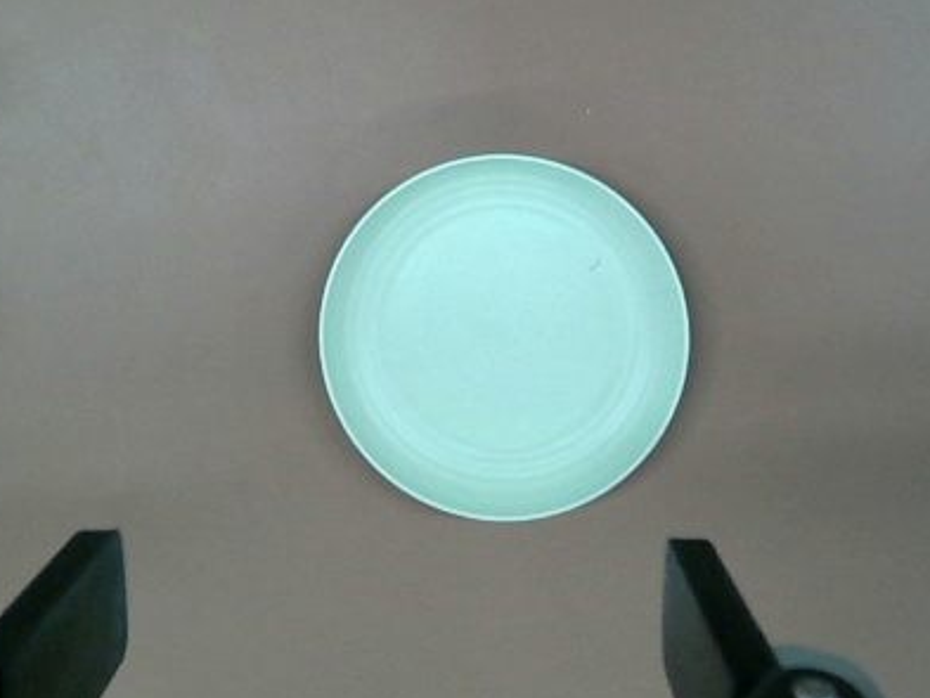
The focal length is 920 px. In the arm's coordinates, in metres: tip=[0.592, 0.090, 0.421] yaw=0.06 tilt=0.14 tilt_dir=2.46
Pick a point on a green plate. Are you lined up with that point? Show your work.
Green plate: pixel (507, 311)
Spot straight below the gripper: (509, 302)
Error right in the image ≈ -0.001 m
Error up in the image ≈ -0.005 m
Image right, in the arm's axes = (cos(yaw), sin(yaw)) = (cos(0.06), sin(0.06)) = (0.998, 0.060)
Image up, in the arm's axes = (-sin(yaw), cos(yaw)) = (-0.060, 0.998)
Move = error right × image right + error up × image up = -0.001 × (0.998, 0.060) + (-0.005) × (-0.060, 0.998) = (-0.001, -0.005) m
New position = tip + move = (0.592, 0.090) + (-0.001, -0.005) = (0.591, 0.085) m
Distance to move = √((-0.001)² + (-0.005)²) = 0.005 m
Lined up (within 0.02 m)? 0.005 < 0.02, so yes
